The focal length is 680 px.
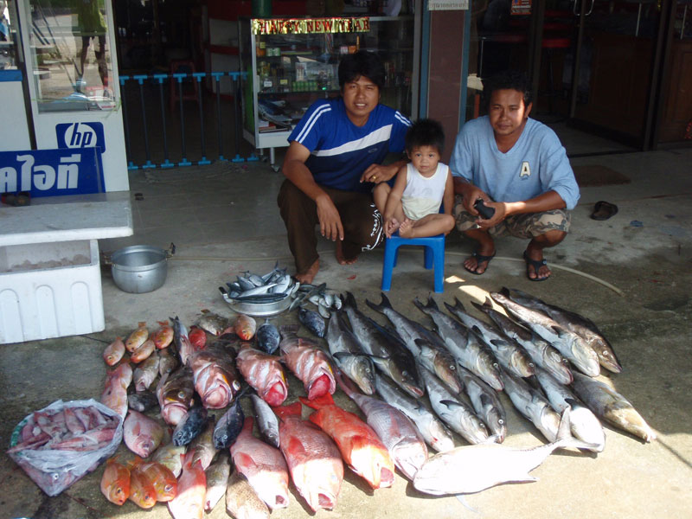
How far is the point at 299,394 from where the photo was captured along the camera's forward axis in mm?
3258

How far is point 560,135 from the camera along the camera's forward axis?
8.52m

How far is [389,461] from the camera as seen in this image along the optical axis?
2660 mm

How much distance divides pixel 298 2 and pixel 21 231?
7785mm

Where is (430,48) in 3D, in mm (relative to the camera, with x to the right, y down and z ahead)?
(816, -2047, 6559)

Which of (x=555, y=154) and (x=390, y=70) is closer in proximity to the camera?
(x=555, y=154)

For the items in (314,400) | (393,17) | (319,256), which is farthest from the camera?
(393,17)

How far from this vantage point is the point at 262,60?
6855 millimetres

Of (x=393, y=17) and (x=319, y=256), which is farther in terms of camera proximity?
(x=393, y=17)

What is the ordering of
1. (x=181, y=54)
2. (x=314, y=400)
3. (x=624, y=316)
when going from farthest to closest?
1. (x=181, y=54)
2. (x=624, y=316)
3. (x=314, y=400)

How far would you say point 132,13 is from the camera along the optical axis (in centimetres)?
1469

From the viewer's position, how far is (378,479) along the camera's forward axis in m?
2.59

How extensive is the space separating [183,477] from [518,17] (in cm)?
660

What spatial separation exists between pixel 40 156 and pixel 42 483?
10.9 ft

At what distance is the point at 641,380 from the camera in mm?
3385

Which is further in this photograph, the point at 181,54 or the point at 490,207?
the point at 181,54

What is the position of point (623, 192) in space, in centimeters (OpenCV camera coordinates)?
(258, -62, 630)

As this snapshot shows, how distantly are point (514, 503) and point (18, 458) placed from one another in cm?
194

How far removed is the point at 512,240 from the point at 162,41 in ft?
37.8

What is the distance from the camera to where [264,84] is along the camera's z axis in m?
6.93

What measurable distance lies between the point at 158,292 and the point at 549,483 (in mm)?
2604

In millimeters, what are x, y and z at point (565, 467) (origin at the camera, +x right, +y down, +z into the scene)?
(908, 861, 2805)

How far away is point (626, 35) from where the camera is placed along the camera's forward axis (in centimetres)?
790
